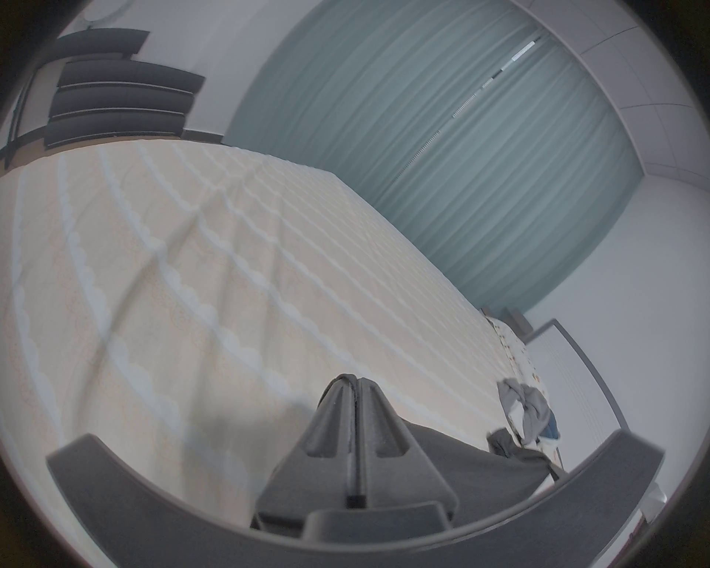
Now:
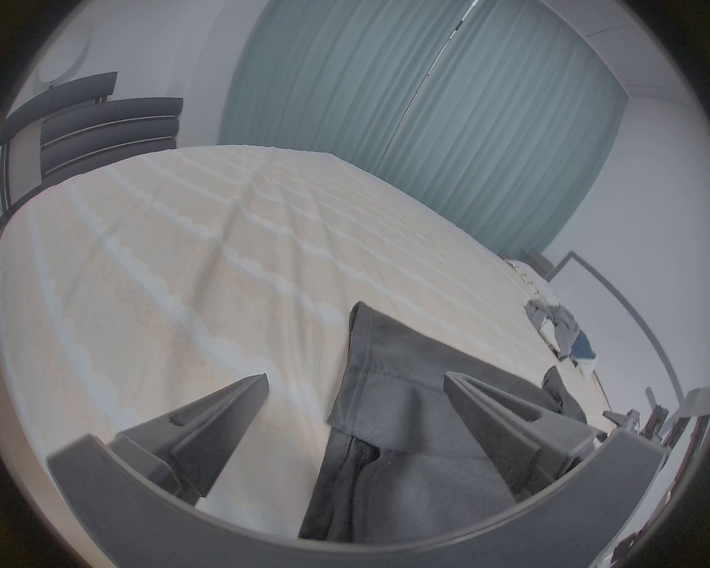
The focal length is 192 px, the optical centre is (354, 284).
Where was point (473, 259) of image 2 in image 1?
[457, 326]
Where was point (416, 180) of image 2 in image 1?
[415, 219]
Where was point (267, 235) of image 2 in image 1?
[182, 316]
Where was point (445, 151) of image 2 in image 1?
[451, 196]
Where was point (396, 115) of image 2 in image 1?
[411, 149]
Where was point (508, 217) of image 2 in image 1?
[500, 274]
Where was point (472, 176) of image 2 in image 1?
[473, 227]
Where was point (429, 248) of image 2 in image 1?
[411, 320]
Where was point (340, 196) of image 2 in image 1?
[320, 237]
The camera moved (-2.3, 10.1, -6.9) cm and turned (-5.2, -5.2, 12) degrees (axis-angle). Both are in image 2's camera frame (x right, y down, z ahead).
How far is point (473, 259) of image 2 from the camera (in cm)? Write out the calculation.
Same point in image 1: (457, 326)
Lens distortion: too large to triangulate
Estimated depth ≈ 63.2 cm
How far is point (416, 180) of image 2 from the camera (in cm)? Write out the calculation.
Same point in image 1: (415, 219)
Lens distortion: too large to triangulate
Estimated depth ≈ 134.7 cm
